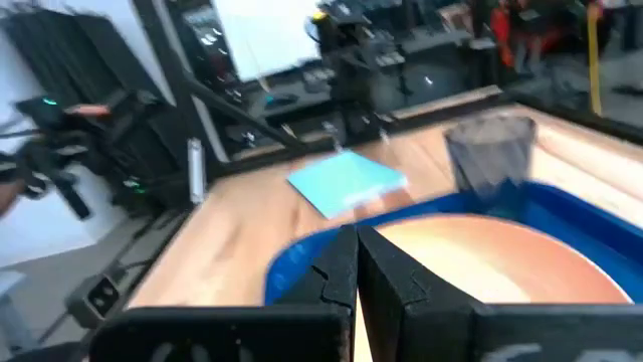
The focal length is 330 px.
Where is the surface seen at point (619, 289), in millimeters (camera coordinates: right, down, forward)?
(209, 76, 232)

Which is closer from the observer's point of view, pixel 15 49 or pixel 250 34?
pixel 15 49

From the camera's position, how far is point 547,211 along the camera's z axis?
15.07 inches

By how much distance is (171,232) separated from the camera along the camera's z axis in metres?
0.59

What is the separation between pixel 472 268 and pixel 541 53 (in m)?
3.49

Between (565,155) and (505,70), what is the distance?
10.307 ft

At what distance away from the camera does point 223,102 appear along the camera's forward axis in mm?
745

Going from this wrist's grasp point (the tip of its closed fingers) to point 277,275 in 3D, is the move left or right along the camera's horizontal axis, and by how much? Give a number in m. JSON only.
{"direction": "left", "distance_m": 0.069}

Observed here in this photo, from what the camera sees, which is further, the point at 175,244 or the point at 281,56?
the point at 281,56

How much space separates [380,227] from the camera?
0.40 m

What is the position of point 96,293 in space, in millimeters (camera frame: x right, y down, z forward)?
(-284, 136, 397)

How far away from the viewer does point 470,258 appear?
0.35 meters

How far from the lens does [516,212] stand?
362 mm

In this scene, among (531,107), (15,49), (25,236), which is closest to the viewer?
(531,107)

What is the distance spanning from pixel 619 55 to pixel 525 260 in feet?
15.35

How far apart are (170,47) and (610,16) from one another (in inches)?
108.76

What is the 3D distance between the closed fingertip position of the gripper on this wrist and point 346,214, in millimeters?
393

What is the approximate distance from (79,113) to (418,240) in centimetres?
70.9

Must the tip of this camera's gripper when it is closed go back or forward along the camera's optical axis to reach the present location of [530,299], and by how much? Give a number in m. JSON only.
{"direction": "forward", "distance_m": 0.175}

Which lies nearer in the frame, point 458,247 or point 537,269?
point 537,269

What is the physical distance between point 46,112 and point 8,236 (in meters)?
2.63

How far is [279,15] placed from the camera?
9.401 feet

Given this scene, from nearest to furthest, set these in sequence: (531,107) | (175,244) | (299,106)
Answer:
1. (175,244)
2. (531,107)
3. (299,106)

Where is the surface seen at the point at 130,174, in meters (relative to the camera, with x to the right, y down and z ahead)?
(-0.493, -0.021, 0.807)

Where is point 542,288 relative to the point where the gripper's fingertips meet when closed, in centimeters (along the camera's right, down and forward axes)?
(18.1, 7.6, 17.9)

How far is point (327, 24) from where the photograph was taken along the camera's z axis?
1.859 feet

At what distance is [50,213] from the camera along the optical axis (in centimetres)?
236.9
